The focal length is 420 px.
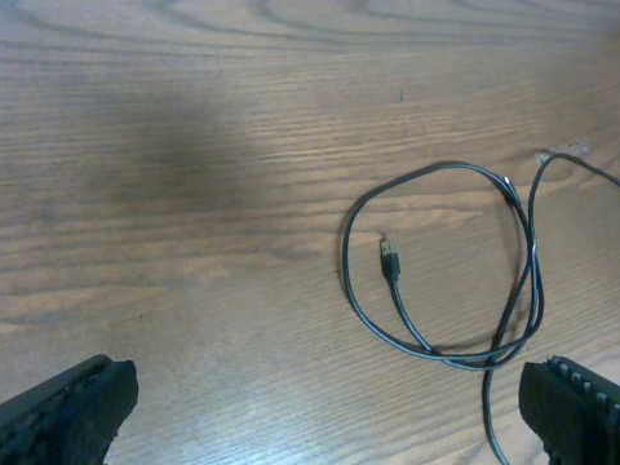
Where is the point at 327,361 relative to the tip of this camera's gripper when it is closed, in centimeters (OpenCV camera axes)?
(0.9, 6.2, 21.9)

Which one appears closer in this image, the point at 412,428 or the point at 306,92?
the point at 412,428

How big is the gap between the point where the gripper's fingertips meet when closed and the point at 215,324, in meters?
0.220

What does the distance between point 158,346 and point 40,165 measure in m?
0.152

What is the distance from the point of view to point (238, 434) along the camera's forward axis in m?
0.283

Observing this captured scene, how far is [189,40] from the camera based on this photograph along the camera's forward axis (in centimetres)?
36.7

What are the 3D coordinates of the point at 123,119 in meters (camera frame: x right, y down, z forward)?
(-0.143, -0.087, 0.330)

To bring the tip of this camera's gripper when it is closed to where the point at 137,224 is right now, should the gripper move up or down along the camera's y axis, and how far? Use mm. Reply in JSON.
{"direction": "up", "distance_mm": 40}

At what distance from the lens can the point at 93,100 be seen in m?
0.328

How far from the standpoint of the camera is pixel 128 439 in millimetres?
266

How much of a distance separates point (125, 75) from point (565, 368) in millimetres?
361

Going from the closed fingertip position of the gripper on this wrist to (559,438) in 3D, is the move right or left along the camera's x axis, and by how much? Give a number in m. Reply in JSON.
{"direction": "right", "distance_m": 0.046}

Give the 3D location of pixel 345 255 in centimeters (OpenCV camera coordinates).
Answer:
(2.9, 1.8, 34.0)

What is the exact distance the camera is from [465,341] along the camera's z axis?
349 mm

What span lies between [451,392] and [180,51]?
36.3cm

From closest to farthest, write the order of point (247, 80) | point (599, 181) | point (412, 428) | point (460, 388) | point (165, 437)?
point (165, 437) < point (412, 428) < point (460, 388) < point (247, 80) < point (599, 181)

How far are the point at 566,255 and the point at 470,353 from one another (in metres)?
0.159

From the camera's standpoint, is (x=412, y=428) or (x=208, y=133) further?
(x=208, y=133)

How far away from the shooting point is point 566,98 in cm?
48.2

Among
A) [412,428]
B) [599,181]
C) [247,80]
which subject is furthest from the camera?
[599,181]

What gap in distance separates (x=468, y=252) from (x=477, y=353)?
0.089 metres

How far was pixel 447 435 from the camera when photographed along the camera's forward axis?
0.320 m

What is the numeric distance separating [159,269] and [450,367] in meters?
0.240

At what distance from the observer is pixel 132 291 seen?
0.964ft

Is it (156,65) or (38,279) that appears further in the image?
(156,65)

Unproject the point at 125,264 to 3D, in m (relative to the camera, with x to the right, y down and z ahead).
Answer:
(-0.128, 0.022, 0.298)

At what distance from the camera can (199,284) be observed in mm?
307
